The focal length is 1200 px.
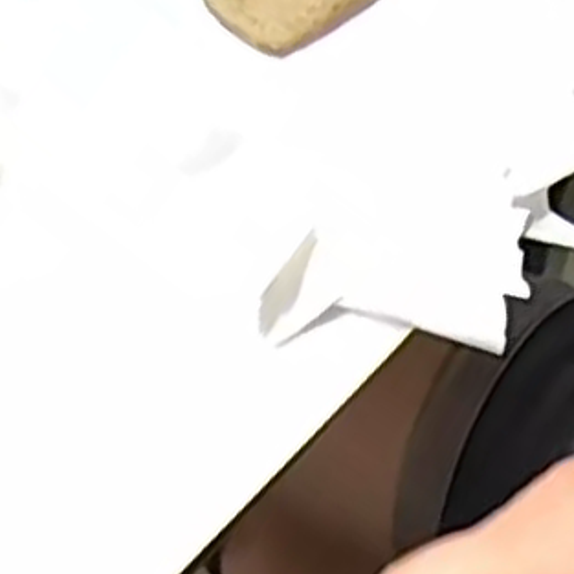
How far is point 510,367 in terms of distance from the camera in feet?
1.327

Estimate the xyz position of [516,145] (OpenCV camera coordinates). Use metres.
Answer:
(0.058, -0.036, 0.303)

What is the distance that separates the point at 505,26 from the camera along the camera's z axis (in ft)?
1.071

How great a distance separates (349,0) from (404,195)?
65 mm

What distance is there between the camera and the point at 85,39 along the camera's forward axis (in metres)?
0.332

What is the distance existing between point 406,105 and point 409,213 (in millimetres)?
38

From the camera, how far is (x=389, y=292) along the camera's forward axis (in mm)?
284

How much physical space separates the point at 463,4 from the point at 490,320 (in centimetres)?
10.3

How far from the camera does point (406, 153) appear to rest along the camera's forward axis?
12.03 inches

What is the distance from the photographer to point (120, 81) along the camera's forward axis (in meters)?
0.326

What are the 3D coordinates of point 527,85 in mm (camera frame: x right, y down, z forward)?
(64, -54, 316)

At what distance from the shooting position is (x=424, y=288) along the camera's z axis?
0.925ft

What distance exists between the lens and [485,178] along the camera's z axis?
0.290 metres

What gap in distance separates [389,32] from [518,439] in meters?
0.147

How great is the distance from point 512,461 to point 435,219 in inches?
5.44

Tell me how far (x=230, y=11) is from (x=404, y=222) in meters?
0.082

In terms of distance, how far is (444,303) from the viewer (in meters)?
0.279

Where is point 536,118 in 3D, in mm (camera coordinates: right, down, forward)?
(65, -44, 310)
